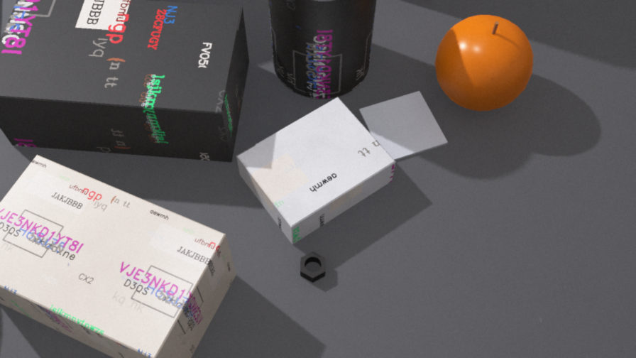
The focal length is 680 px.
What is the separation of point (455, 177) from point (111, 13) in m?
0.265

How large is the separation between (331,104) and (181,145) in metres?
0.108

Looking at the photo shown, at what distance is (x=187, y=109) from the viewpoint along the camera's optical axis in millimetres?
433

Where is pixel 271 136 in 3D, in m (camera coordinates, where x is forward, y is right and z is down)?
(0.463, -0.032, -0.029)

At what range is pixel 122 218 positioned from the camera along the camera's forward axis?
39.3 cm

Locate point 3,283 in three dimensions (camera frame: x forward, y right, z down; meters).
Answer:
(0.373, -0.172, 0.057)

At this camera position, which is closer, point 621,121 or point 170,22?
point 170,22

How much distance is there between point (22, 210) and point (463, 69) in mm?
294

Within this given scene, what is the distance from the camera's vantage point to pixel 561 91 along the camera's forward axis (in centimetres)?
51.7

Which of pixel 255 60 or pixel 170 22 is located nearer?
pixel 170 22

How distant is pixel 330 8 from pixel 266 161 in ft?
0.352

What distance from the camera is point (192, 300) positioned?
376mm

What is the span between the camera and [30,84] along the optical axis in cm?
44.2

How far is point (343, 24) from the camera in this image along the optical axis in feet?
1.448

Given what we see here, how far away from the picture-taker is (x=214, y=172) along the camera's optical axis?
1.576ft

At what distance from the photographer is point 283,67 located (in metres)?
0.494

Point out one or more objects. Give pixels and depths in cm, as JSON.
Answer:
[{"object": "box", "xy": [315, 169], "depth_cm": 45.0}, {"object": "nut", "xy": [309, 259], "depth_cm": 44.3}, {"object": "tile", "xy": [403, 126], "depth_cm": 49.8}]

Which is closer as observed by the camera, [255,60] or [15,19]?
[15,19]
